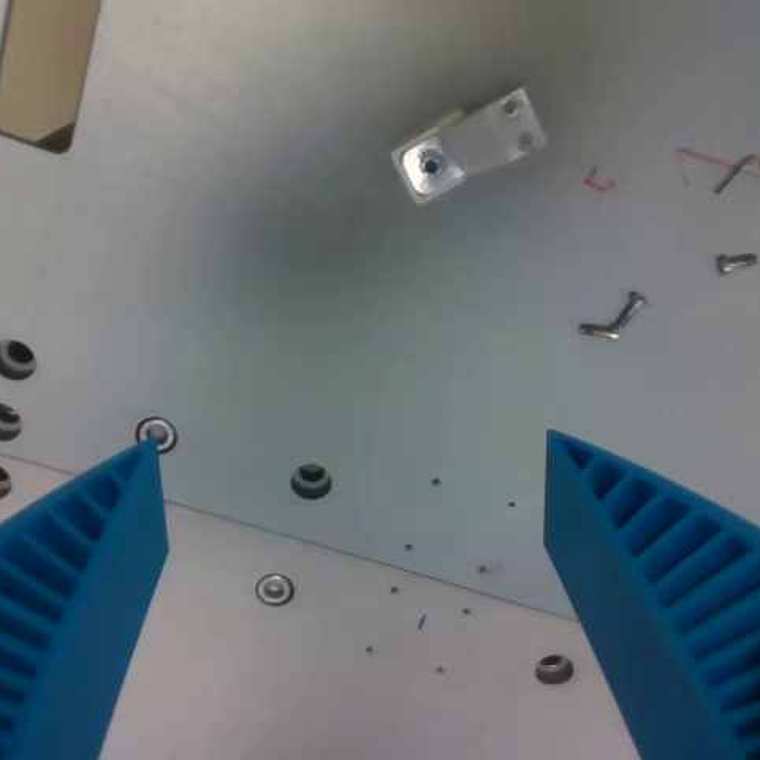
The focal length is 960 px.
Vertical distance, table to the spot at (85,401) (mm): 0
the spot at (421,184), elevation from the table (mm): 20
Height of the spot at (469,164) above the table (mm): 25
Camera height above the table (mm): 369
